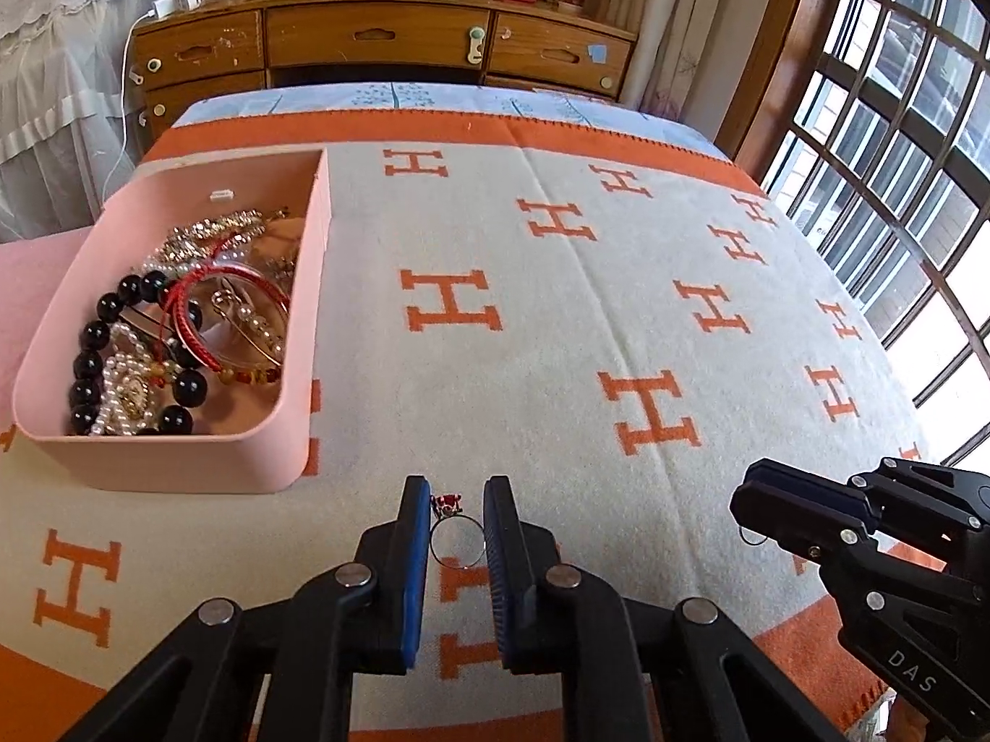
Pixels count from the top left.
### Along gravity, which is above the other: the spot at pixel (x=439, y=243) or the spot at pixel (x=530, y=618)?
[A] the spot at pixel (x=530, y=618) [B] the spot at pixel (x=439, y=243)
A

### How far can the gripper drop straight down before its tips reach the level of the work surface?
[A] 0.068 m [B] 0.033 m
B

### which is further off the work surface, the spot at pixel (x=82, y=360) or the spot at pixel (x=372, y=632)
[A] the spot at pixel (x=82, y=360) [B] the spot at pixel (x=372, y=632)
B

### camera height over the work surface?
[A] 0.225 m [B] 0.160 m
B

